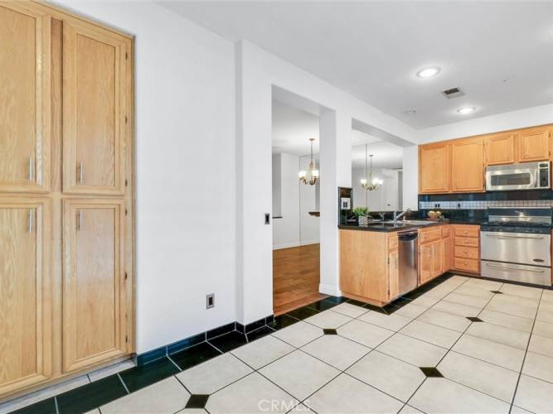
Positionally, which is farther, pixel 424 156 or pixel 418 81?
pixel 424 156

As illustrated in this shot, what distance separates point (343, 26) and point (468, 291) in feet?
11.5

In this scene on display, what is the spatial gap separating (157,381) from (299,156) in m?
6.98

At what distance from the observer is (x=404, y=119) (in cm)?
464

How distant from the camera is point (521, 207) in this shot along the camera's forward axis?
168 inches

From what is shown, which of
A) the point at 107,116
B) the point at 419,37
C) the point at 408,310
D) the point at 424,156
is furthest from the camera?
the point at 424,156

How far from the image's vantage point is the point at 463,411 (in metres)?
1.49

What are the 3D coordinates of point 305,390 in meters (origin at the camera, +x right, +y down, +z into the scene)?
(0.18, 1.11, 1.69)

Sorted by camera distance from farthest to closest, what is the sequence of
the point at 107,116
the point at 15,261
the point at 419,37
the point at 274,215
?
1. the point at 274,215
2. the point at 419,37
3. the point at 107,116
4. the point at 15,261

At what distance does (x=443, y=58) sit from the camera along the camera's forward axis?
2740mm

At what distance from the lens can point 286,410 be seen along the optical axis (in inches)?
60.1

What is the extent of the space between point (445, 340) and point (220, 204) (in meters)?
2.19

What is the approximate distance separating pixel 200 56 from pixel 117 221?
1.46 m

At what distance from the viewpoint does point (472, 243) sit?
4288 mm

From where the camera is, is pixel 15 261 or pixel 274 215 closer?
pixel 15 261

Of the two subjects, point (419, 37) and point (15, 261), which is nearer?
point (15, 261)

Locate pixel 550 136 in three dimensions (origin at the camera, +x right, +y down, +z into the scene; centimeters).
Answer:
(392, -101, 393)

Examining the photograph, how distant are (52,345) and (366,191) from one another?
10382 mm

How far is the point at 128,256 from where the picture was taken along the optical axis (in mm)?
2008

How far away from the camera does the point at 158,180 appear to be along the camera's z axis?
2.09 m

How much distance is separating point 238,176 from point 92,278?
131 centimetres

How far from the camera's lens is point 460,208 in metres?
4.88

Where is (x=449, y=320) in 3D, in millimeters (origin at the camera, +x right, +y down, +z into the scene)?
(1673, 1099, 2675)
